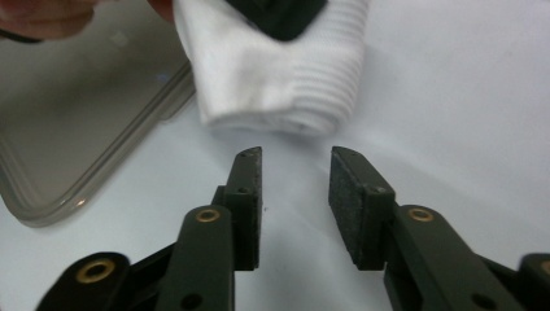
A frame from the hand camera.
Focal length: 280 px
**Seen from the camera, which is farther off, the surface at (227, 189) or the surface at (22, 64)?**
When the surface at (227, 189) and the surface at (22, 64) are compared by camera distance, the farther is the surface at (22, 64).

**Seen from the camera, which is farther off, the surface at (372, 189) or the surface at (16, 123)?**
When the surface at (372, 189) and the surface at (16, 123) are compared by camera distance, the farther is the surface at (16, 123).

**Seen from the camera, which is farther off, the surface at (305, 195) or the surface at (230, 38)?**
When the surface at (305, 195) and the surface at (230, 38) are compared by camera distance, the farther is the surface at (305, 195).

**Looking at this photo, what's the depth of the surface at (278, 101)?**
The surface at (278, 101) sits 108 mm from the camera.

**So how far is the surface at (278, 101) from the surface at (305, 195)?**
The surface at (278, 101) and the surface at (305, 195) sit about 42 mm from each other.

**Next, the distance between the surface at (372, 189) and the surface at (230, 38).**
Going straight from the surface at (372, 189) to the surface at (230, 38) covers 73 mm.

